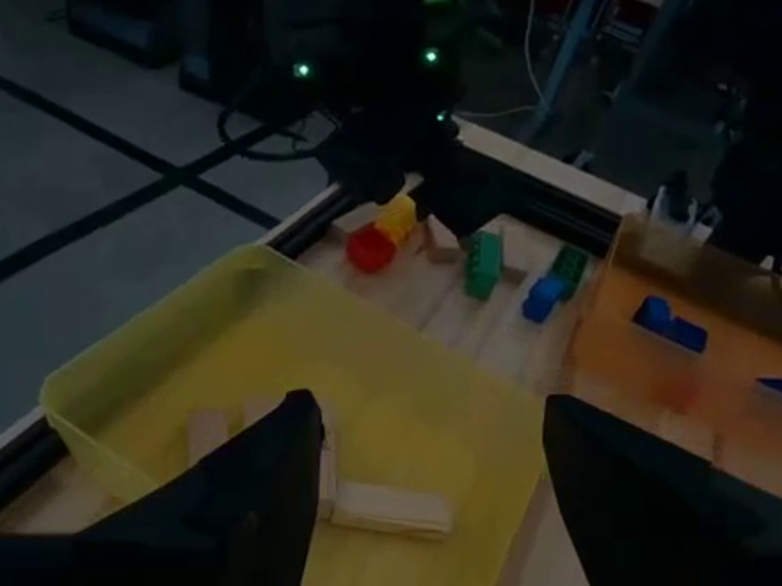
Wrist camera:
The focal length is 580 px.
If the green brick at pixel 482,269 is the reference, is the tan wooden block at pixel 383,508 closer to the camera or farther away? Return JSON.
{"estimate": "closer"}

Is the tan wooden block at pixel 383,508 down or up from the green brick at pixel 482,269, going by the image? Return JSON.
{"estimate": "down"}

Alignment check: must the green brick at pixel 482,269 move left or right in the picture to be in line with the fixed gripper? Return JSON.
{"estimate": "left"}

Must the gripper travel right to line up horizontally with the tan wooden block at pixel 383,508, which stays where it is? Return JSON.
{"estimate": false}

